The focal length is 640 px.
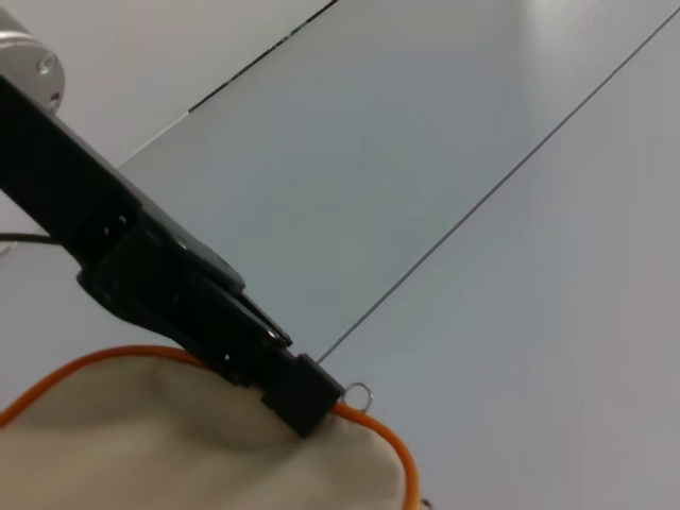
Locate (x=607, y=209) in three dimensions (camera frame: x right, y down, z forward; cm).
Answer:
(25.4, -4.6, 63.4)

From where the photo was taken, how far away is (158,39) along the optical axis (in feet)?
2.47

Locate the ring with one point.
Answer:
[362, 395]

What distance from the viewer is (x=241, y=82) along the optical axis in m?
0.85

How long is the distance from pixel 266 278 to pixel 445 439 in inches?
9.73

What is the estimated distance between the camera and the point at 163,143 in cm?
81.4

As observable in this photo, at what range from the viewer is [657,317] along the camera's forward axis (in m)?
0.56

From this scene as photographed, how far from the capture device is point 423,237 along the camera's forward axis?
658 millimetres

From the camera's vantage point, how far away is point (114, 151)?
79.1cm

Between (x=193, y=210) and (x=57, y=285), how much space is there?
0.17 metres

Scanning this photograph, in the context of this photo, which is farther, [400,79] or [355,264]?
[400,79]

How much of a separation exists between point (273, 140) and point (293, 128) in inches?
1.17

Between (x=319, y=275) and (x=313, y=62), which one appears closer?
(x=319, y=275)

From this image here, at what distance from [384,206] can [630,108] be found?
0.29m

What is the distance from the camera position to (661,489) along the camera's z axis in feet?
1.59

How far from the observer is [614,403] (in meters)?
0.53

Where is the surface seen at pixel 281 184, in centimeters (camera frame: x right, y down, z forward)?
(-7.6, -8.3, 74.0)
